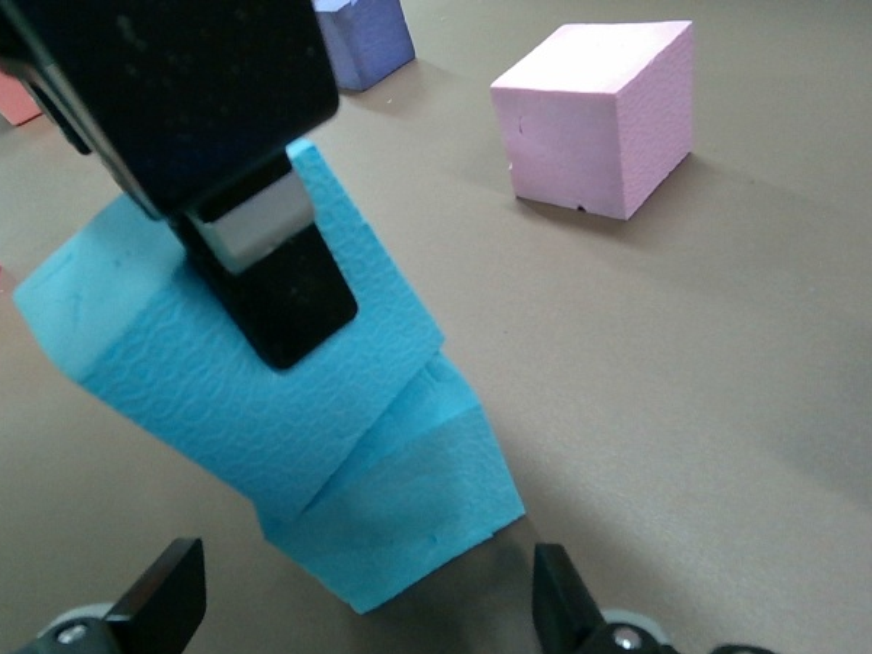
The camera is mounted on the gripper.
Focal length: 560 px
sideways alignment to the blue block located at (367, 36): left 0.8 inches
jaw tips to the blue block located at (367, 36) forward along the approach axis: 12.5 inches
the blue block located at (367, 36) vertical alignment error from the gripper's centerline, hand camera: up 10.9 inches
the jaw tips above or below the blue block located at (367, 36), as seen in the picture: below
